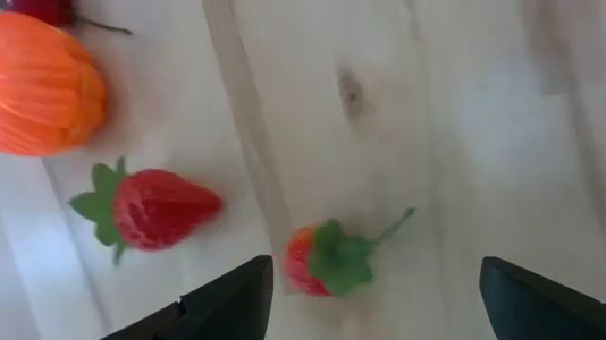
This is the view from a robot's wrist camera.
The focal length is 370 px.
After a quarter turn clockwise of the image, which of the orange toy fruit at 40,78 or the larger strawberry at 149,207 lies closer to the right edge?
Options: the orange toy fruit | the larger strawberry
the orange toy fruit
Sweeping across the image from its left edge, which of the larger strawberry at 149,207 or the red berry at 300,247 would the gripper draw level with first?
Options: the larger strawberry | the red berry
the larger strawberry
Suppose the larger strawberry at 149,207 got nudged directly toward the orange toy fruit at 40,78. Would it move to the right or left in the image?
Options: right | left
left
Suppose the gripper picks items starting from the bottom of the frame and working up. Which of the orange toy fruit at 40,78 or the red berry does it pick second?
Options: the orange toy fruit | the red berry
the orange toy fruit
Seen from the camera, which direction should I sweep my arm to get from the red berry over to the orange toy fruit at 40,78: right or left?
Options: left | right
left
